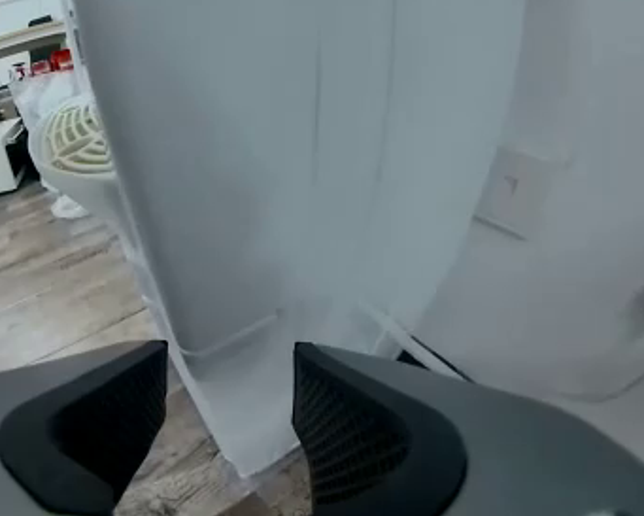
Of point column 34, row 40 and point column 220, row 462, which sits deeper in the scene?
point column 34, row 40

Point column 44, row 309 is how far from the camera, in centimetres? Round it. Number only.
44

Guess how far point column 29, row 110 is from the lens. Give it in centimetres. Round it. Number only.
54

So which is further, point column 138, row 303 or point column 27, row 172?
point column 27, row 172

